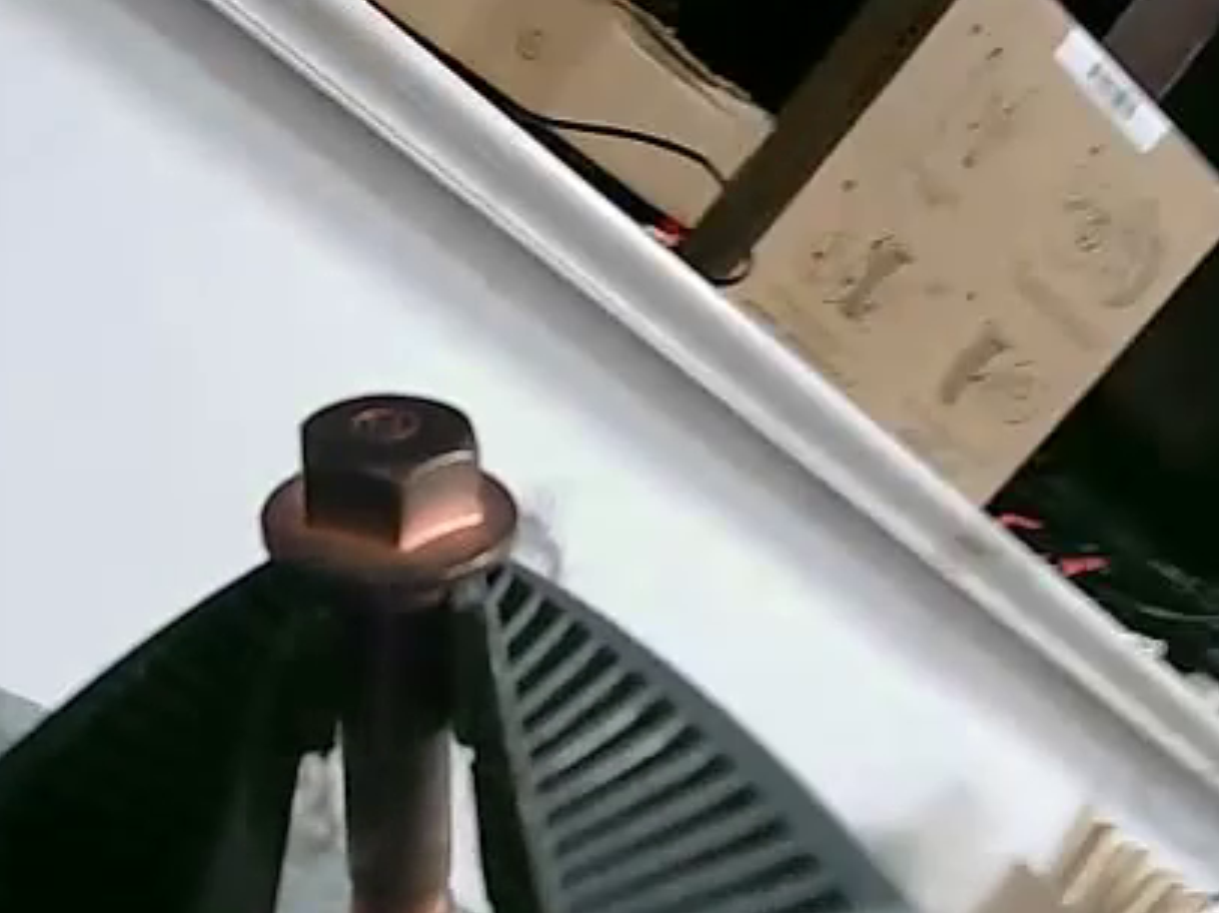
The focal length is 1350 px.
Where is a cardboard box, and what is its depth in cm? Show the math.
Pixel: (989, 208)
Endpoints: (814, 75), (1127, 343)
Size in the image = √((1127 - 814)² + (343 - 75)²) = 412 px
Real size ≈ 18.8 cm
Distance from the camera = focal length · real size / size in the image = 1350 · 18.8 / 412 = 61.6 cm
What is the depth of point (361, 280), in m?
0.474
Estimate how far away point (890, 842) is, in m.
0.642
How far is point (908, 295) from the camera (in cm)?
57.9
